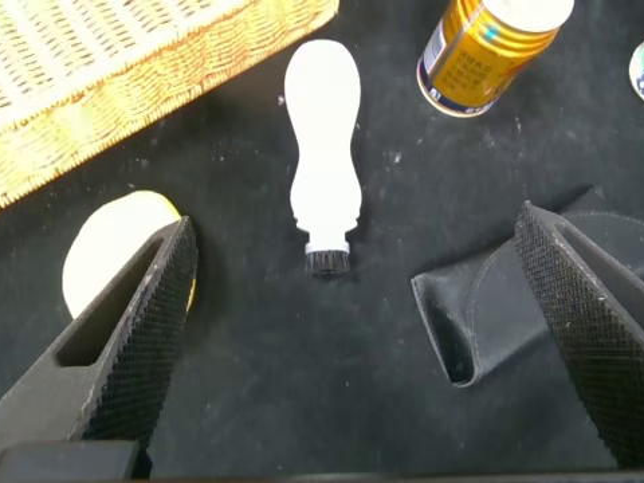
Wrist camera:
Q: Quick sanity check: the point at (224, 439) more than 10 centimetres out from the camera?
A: yep
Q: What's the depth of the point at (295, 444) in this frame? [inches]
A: 10.0 inches
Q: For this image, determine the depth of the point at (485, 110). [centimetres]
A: 32.2 centimetres
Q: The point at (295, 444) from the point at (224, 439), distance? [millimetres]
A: 41 millimetres
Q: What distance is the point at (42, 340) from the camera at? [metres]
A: 0.250 metres
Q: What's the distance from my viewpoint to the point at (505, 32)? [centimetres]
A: 24.1 centimetres
